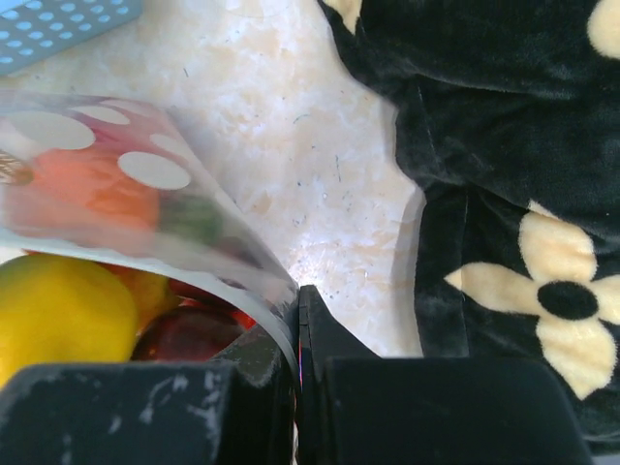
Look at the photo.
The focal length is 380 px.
Compute the depth of the point at column 271, row 237 in camera coordinates.
(A) 0.50 m
(B) 0.74 m
(C) 0.23 m
(D) 0.34 m
Answer: (D) 0.34 m
I want to know how far the point at column 330, row 121 is from the camera.
(A) 0.34 m
(B) 0.22 m
(C) 0.54 m
Answer: (A) 0.34 m
Measure how far the point at column 268, row 107 and the point at column 322, row 91 are from each other.
(A) 0.09 m
(B) 0.05 m
Answer: (B) 0.05 m
